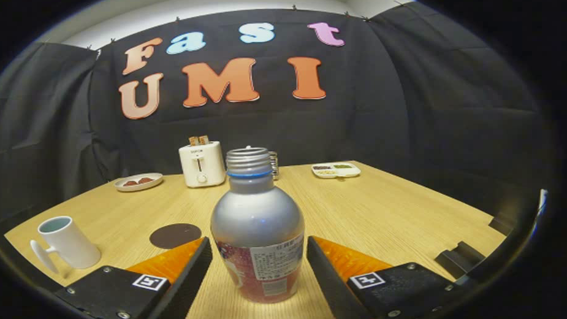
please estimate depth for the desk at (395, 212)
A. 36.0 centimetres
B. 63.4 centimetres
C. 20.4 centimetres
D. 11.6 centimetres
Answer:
A.
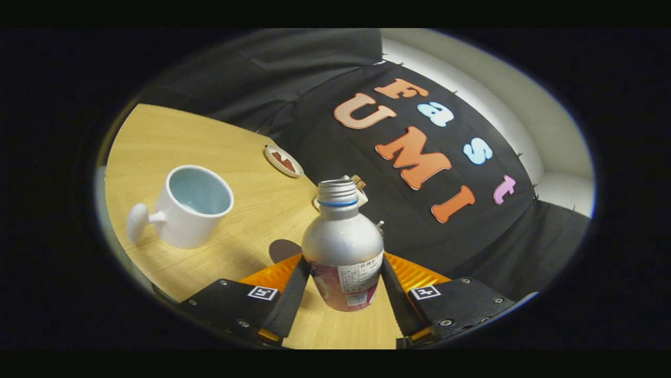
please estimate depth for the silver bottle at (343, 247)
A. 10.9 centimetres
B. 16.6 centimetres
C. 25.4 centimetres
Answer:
A.
